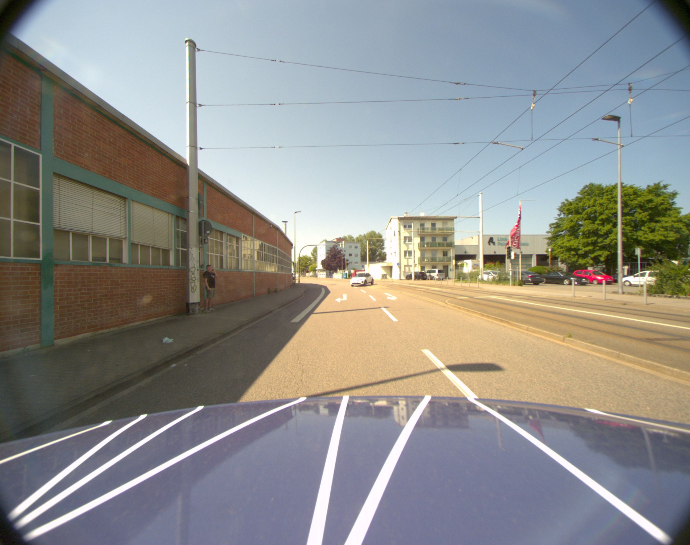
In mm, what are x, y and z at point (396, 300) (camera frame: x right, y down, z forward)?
(2917, 1466, 13995)

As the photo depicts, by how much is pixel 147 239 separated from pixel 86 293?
2192 mm

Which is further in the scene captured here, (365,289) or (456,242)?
(456,242)

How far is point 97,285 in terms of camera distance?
18.0 feet

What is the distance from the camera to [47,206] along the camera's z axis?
461 centimetres

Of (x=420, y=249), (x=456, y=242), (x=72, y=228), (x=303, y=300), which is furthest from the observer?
(x=456, y=242)

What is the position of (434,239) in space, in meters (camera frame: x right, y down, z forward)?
(17.13, -6.97, 46.88)

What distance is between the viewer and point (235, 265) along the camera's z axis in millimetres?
12428

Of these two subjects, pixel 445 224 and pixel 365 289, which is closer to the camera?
pixel 365 289

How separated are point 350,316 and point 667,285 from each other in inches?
568

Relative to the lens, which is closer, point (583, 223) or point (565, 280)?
point (565, 280)

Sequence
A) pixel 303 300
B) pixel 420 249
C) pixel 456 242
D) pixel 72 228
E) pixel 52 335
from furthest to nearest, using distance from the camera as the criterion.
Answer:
pixel 456 242 > pixel 420 249 > pixel 303 300 > pixel 72 228 > pixel 52 335

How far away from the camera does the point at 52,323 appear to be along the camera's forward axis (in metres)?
4.65

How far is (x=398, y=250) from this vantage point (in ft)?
153

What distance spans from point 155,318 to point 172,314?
28.3 inches

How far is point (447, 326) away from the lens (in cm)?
734

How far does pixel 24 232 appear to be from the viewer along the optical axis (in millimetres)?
4250

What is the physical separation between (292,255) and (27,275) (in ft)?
83.1

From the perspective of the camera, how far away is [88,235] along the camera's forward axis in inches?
211

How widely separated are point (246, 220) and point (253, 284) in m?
3.74

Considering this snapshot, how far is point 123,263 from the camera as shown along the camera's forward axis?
6.19m

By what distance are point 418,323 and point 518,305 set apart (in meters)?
5.75

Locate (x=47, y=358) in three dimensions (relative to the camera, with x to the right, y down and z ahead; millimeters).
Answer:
(-5488, 1533, 4448)
